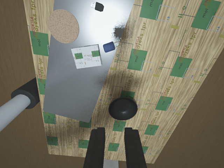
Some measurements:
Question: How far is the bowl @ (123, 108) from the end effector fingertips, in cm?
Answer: About 34.5 centimeters

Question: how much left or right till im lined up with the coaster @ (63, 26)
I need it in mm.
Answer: 148 millimeters left

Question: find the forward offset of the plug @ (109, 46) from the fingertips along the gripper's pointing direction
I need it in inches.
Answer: About 10.2 inches

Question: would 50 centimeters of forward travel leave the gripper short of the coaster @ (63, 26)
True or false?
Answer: False

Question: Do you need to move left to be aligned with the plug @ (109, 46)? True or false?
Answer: True

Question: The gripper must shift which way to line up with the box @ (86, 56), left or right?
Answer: Left

